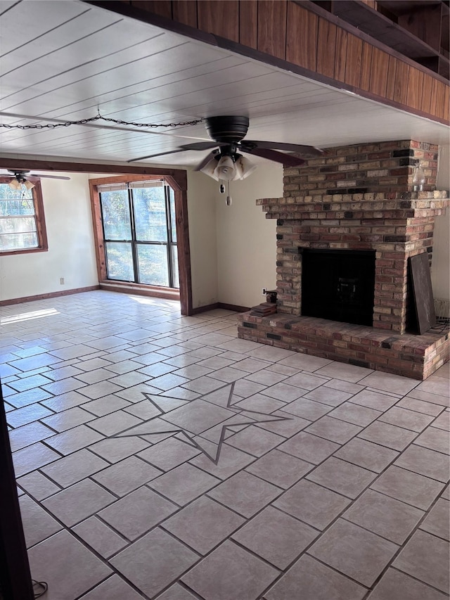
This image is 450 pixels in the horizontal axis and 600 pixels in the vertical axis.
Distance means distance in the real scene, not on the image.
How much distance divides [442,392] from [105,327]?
4.13m

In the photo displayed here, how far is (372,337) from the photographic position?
421 centimetres

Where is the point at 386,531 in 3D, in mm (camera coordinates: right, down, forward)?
(786, 1126, 2148)

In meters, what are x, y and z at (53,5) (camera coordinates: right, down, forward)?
(-0.46, -0.79, 1.19)

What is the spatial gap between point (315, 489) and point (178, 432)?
1.06 m

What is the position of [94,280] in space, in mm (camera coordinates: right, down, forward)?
(-2565, -387, 8680)

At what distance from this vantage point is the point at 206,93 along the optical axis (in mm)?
2109

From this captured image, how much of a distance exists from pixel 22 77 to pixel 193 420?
240 centimetres

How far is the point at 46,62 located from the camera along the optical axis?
165 cm

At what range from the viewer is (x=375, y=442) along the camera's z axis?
9.62ft

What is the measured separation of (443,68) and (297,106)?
1466 mm

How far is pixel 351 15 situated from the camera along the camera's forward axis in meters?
2.37

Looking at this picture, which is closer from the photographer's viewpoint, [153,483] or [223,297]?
[153,483]

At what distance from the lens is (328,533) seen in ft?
7.02

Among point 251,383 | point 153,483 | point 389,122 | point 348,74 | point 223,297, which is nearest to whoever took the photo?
point 348,74

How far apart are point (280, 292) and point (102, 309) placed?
3.18 meters

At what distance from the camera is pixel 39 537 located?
2.16 metres

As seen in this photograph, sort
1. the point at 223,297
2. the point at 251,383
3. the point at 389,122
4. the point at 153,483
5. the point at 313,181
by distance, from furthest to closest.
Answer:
the point at 223,297, the point at 313,181, the point at 251,383, the point at 389,122, the point at 153,483

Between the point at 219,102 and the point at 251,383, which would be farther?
the point at 251,383

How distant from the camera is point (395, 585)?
1.85 meters

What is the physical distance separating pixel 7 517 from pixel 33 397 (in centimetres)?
256

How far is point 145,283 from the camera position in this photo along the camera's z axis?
26.6ft
